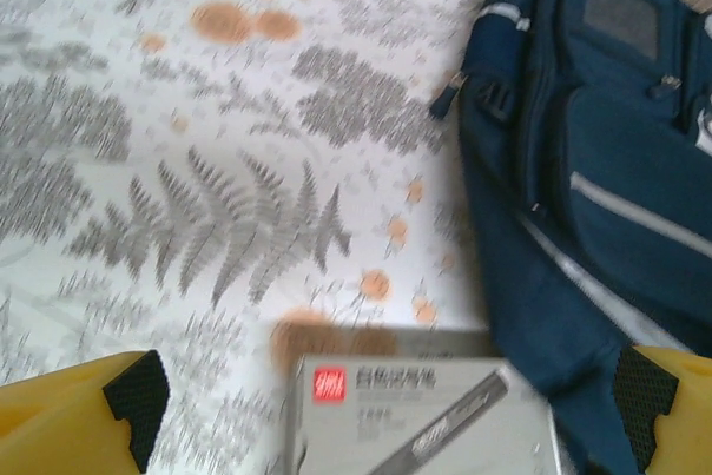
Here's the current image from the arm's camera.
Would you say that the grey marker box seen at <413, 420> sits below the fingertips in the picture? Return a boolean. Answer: True.
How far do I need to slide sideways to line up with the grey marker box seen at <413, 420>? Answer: Right by 0.014 meters.
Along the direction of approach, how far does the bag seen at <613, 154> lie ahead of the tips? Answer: ~0.229 meters.
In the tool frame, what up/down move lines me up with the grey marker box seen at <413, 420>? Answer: Down by 0.129 meters.
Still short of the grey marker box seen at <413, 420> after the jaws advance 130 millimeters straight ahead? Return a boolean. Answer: False
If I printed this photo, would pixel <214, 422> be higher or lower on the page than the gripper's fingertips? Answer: Lower.
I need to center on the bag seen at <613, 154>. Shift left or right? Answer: Right.
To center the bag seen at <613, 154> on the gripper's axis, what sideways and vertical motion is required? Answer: Right by 0.158 meters, down by 0.036 meters.
